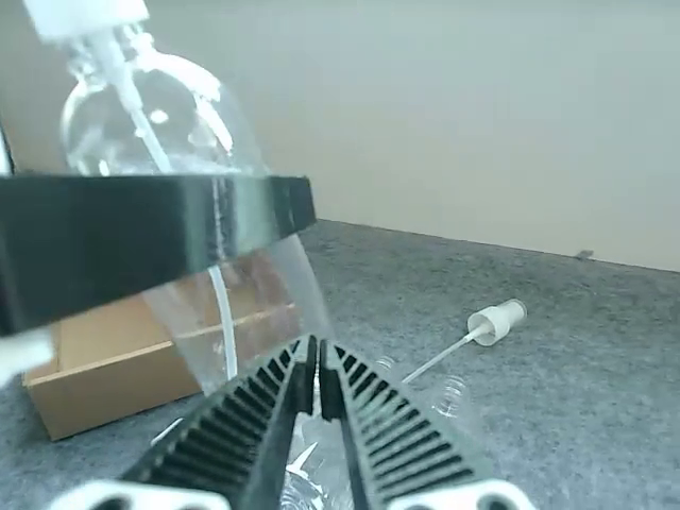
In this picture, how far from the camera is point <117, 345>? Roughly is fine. approx. 32 cm
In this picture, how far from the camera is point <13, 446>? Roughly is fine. approx. 25 cm
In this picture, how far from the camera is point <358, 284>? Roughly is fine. approx. 39 cm
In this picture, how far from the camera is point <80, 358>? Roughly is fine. approx. 31 cm
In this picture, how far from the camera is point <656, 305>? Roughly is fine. approx. 35 cm
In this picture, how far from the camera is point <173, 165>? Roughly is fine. approx. 11 cm
